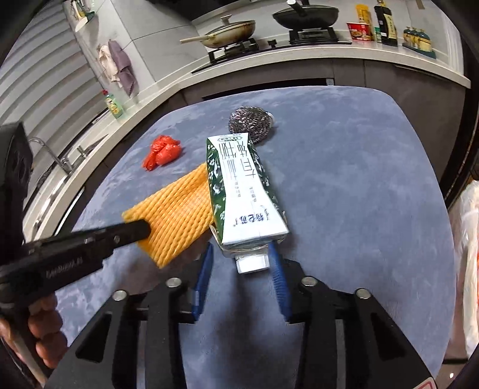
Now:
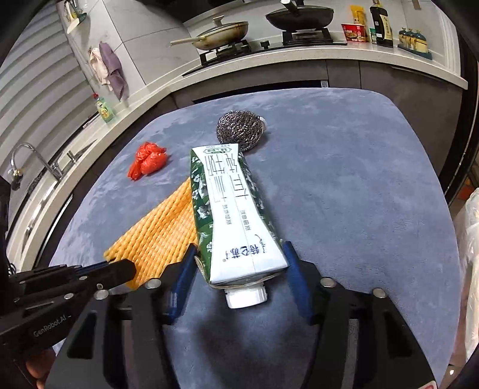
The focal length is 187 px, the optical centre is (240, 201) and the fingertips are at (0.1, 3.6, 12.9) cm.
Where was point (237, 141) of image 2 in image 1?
[247, 132]
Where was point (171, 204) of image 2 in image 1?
[189, 179]
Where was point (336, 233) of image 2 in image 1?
[335, 217]
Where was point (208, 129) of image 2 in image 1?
[219, 124]
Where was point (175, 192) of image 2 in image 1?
[194, 171]
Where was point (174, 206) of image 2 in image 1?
[192, 182]
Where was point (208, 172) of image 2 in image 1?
[221, 157]
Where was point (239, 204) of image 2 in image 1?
[248, 181]
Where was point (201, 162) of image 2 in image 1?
[216, 148]
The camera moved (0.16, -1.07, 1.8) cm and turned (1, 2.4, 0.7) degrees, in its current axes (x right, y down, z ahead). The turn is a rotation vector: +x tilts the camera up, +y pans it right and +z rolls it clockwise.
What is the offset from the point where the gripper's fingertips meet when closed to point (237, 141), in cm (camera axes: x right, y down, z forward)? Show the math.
In image 1: (247, 132)
Lens distortion: small
Without the rotation = (247, 132) rotated by (-1, -2.4, -0.7) degrees = (238, 136)
Shift in y = 136 - 141 = -5 px, too small to triangulate
Estimated depth ≈ 21.5 cm
Right of the camera ≈ -0.3 cm
Down from the camera ≈ -7.2 cm
Offset = (right, down, depth) - fingertips = (-0.3, -7.2, 21.5) - (0.1, 3.6, 12.9) = (-0.4, -10.8, 8.6) cm
Would the fingertips close on that exact spot? no
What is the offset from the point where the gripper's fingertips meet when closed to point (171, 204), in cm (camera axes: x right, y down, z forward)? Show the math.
In image 1: (189, 179)
Lens distortion: too large to triangulate
Estimated depth ≈ 17.0 cm
Right of the camera ≈ -6.6 cm
Down from the camera ≈ 0.3 cm
Offset = (right, down, depth) - fingertips = (-6.6, 0.3, 17.0) - (0.1, 3.6, 12.9) = (-6.7, -3.3, 4.1) cm
Would the fingertips close on that exact spot? no
